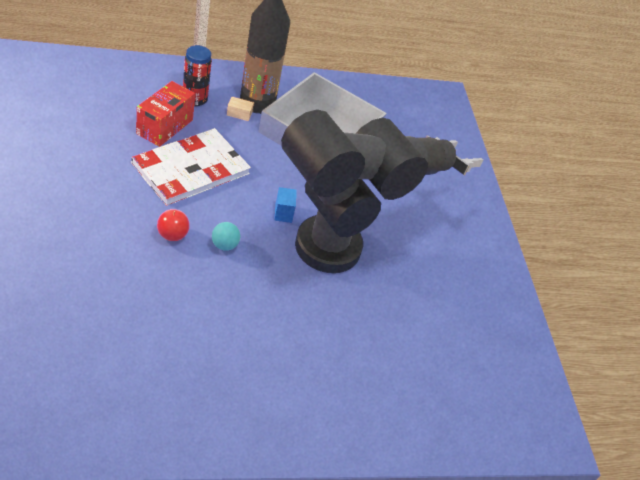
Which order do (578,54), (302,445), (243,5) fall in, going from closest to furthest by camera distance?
(302,445) → (243,5) → (578,54)

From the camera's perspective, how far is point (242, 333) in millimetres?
1457

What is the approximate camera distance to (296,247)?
1609mm

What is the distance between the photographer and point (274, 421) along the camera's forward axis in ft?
4.427

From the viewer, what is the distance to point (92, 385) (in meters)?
1.331

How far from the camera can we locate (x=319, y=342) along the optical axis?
4.843ft

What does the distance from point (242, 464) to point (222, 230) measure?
0.467m

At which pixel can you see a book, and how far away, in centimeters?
(190, 166), 169.7 centimeters

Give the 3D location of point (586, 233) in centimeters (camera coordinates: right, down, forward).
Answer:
(108.2, -2.6, 320.8)

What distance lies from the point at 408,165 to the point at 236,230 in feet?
1.212

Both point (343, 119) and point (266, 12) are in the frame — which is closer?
point (266, 12)

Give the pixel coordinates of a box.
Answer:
[165,113]

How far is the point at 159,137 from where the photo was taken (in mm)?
1725

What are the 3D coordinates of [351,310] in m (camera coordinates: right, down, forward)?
(0.061, 0.137, 1.541)

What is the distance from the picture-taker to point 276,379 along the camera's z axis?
140.5cm

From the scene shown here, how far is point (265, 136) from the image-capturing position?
6.024ft

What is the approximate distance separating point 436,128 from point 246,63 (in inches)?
19.87

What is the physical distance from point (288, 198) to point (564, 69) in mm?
2813
